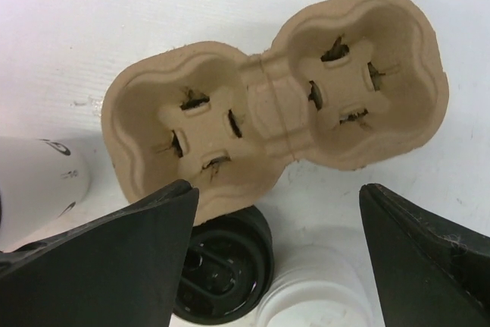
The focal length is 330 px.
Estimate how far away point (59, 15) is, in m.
0.276
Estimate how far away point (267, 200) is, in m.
0.294
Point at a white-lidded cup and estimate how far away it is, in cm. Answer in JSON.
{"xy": [25, 174], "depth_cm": 20.1}
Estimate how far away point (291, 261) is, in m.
0.272
